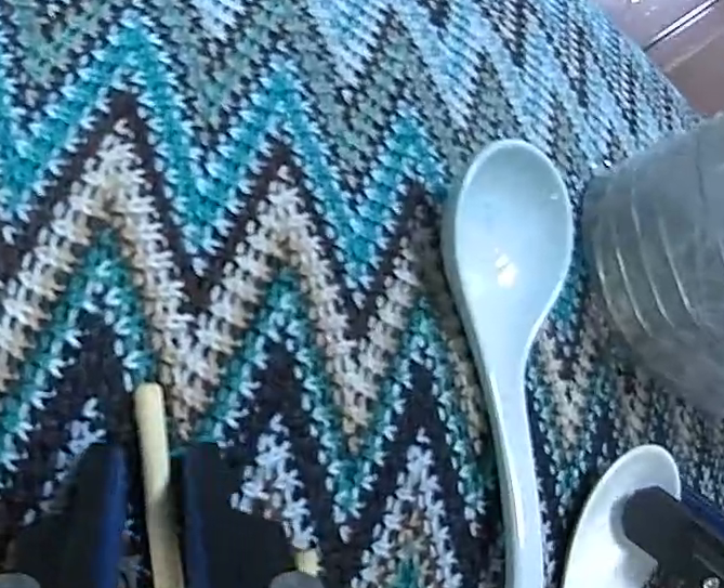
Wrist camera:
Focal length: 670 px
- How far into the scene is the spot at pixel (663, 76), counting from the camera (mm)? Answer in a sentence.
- Along the camera's viewing axis, the spot at pixel (663, 76) is 341 millimetres out.
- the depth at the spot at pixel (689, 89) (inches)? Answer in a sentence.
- The spot at pixel (689, 89) appears at a camera distance of 39.1 inches.
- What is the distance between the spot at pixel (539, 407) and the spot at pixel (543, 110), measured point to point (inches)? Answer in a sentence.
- Taking depth into account, the spot at pixel (539, 407) and the spot at pixel (543, 110) are 4.5 inches apart.
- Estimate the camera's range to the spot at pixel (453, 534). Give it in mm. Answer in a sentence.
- The spot at pixel (453, 534) is at a depth of 160 millimetres.
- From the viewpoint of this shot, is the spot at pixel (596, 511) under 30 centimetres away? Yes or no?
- Yes.
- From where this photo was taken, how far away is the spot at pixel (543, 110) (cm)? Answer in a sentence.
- In this image, the depth of the spot at pixel (543, 110) is roughly 24.3 centimetres.
